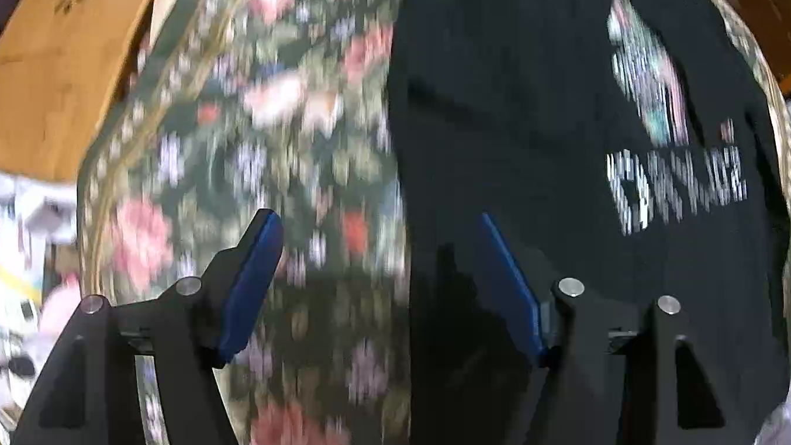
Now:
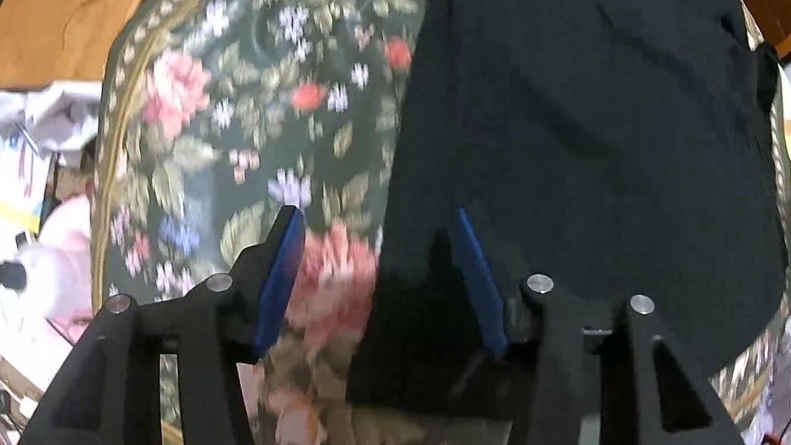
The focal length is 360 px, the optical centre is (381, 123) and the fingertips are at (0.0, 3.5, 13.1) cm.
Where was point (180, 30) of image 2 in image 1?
[138, 173]
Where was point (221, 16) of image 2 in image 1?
[175, 159]
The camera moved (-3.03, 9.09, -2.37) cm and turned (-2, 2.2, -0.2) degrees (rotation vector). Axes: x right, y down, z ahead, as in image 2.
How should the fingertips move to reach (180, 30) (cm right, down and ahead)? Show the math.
In image 1: (138, 173)
Lens distortion: too large to triangulate
Depth by eye ≈ 21.8 cm
Right of the camera ≈ -14.0 cm
Down from the camera ≈ -6.5 cm
Offset = (right, down, depth) - fingertips = (-14.0, -6.5, 21.8) - (0.0, 3.5, 13.1) = (-14.0, -10.0, 8.7) cm
Would the fingertips close on that exact spot? no
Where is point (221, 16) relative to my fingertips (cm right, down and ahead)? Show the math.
In image 1: (175, 159)
Lens distortion: too large to triangulate
Depth by eye ≈ 22.7 cm
Right of the camera ≈ -11.2 cm
Down from the camera ≈ -7.6 cm
Offset = (right, down, depth) - fingertips = (-11.2, -7.6, 22.7) - (0.0, 3.5, 13.1) = (-11.2, -11.1, 9.6) cm
Would the fingertips close on that exact spot? no
